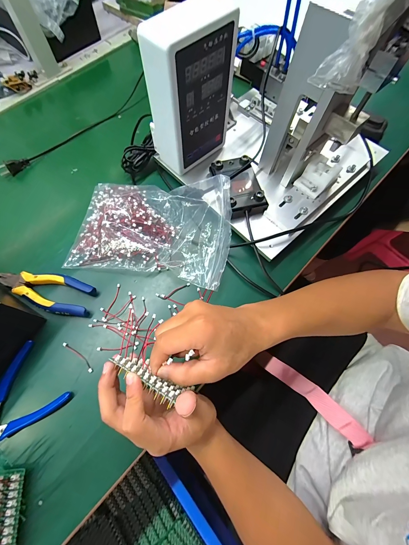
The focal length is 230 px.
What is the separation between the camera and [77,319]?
32.3 cm

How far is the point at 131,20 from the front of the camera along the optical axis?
646 mm

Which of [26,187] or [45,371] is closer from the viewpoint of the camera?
[45,371]

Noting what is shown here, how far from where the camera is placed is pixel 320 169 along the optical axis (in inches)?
14.59

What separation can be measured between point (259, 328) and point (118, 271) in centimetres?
22.8

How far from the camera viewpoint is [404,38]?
228 millimetres

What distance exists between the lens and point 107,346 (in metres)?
0.312

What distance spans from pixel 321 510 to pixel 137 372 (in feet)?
1.167

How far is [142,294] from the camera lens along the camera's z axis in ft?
1.129

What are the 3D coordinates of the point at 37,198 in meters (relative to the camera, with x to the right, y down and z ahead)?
(-0.575, -0.252, 0.755)

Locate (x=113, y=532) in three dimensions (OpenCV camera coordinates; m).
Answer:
(-0.167, 0.470, 0.411)

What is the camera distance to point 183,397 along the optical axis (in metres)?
0.192

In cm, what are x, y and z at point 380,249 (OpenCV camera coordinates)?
(75.5, -9.7, 109.4)

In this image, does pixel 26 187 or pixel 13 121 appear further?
pixel 26 187

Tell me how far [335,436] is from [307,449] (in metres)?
0.048

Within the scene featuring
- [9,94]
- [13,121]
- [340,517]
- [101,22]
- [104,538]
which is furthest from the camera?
[101,22]

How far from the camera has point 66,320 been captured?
0.322 metres

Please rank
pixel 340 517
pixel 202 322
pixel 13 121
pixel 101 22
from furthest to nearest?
pixel 101 22 > pixel 13 121 > pixel 340 517 > pixel 202 322

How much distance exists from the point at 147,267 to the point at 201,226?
0.360 feet

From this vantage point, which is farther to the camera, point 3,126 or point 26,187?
point 26,187

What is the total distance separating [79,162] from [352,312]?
0.836m

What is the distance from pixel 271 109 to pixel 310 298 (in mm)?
364

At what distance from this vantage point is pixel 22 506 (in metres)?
0.245
